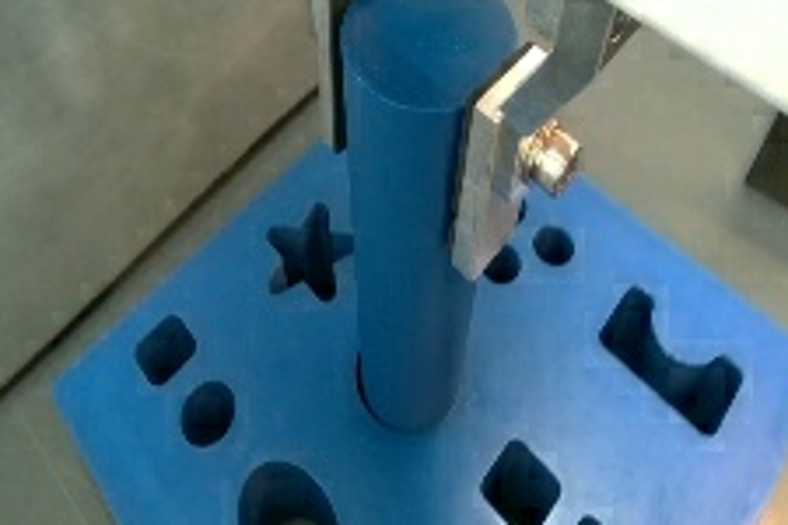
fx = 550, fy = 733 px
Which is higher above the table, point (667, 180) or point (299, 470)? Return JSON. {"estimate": "point (299, 470)"}
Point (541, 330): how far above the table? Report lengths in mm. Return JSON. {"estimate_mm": 49}
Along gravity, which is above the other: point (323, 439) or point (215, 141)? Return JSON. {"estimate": "point (323, 439)"}
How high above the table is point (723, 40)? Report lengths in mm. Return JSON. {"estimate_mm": 203}
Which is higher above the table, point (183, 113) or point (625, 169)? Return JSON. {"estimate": "point (183, 113)"}
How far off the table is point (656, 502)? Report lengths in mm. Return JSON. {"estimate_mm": 49}
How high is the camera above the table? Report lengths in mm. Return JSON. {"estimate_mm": 245}
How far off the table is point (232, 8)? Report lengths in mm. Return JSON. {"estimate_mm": 53}
